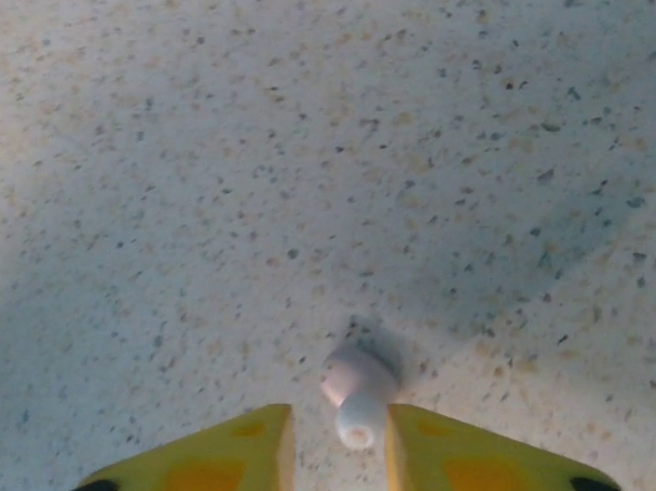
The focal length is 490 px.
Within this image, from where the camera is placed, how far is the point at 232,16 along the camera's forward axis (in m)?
0.158

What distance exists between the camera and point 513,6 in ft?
0.389

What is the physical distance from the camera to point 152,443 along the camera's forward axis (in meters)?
0.171

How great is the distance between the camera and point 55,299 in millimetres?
197

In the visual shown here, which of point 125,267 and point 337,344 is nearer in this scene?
point 337,344

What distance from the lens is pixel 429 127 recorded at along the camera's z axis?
0.419 feet

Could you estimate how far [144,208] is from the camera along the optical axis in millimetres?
175

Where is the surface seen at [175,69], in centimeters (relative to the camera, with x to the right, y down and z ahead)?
(-5.3, -6.1, 16.9)

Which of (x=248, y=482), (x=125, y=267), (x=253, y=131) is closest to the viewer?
(x=248, y=482)

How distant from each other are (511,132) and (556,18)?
0.092ft

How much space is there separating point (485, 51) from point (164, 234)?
0.117m

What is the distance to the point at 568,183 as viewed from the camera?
11.3 centimetres

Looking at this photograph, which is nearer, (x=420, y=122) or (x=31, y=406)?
(x=420, y=122)

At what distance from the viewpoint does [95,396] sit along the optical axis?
186mm

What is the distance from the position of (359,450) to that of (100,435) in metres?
0.108

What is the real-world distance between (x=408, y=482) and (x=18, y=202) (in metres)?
0.211

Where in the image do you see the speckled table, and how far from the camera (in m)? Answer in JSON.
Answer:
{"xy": [181, 131], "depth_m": 0.167}

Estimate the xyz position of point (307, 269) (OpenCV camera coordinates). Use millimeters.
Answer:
(-6, 7, 144)
